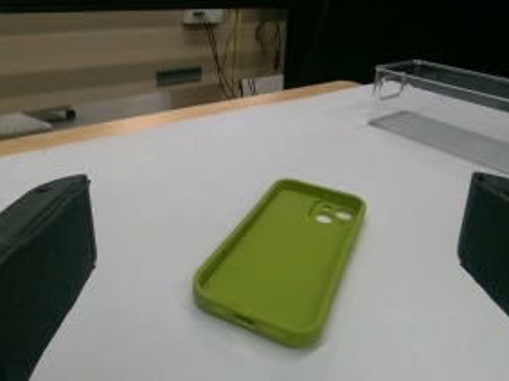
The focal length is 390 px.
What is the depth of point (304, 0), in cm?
147.6
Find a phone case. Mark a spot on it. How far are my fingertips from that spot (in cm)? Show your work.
Where the fingertips would meet: at (267, 191), depth: about 11.4 cm
Phone case: at (267, 279), depth: about 23.8 cm
Ahead = object depth - fingertip depth = 23.8 - 11.4 = 12.4 cm
Right of the fingertips: about 1.0 cm
Down from the fingertips: about 6.2 cm
Distance = sqrt(ahead^2 + right^2 + down^2) = sqrt(12.4^2 + 1.0^2 + 6.2^2) = 13.9 cm
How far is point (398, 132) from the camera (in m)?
0.478
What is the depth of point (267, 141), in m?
0.441
